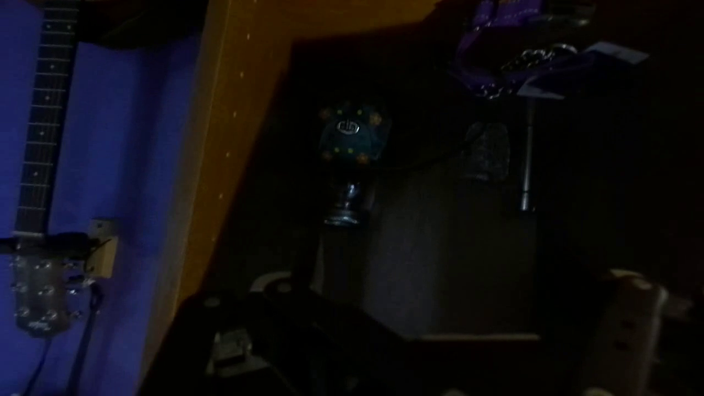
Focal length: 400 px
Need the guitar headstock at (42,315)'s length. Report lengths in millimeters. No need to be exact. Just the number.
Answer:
124
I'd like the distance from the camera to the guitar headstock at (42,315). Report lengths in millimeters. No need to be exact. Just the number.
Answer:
579
